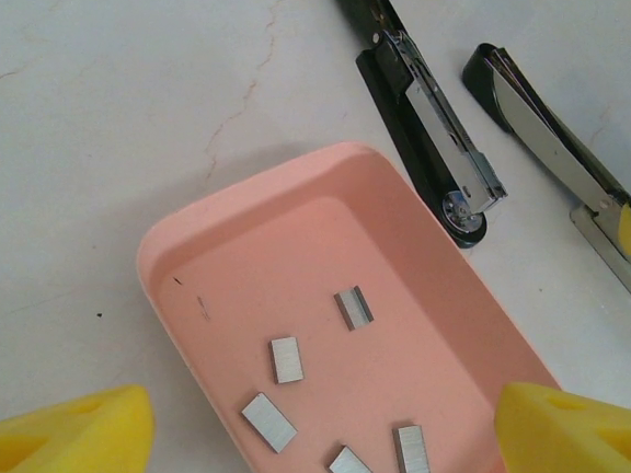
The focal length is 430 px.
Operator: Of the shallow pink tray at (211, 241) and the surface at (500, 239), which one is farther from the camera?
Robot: the surface at (500, 239)
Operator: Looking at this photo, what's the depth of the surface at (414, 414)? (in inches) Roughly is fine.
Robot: 8 inches
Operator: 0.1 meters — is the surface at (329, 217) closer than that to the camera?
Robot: nope
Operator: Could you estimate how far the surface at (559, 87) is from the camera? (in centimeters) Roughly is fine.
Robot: 37 centimeters
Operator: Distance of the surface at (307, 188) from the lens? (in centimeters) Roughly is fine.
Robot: 23 centimeters
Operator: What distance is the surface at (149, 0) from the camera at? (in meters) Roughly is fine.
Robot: 0.27 meters
